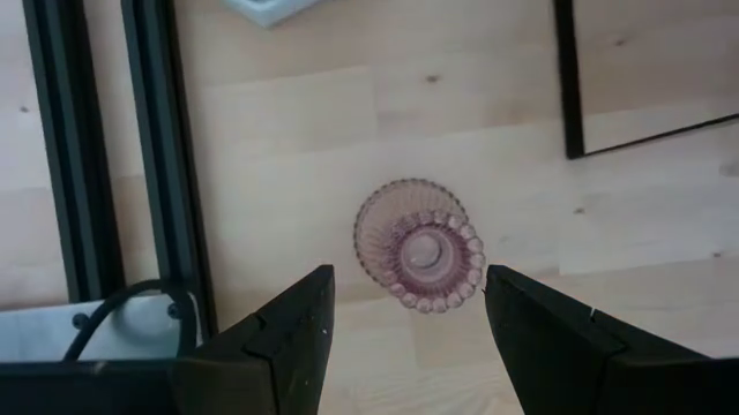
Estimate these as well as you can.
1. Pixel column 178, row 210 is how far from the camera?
The photo places pixel column 178, row 210 at a depth of 21.6cm.
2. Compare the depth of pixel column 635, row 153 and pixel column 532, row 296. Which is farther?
Depth comparison of pixel column 635, row 153 and pixel column 532, row 296: the farther is pixel column 635, row 153.
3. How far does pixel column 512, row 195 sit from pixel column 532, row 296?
Pixel column 512, row 195 lies at a distance from pixel column 532, row 296 of about 15.1cm.
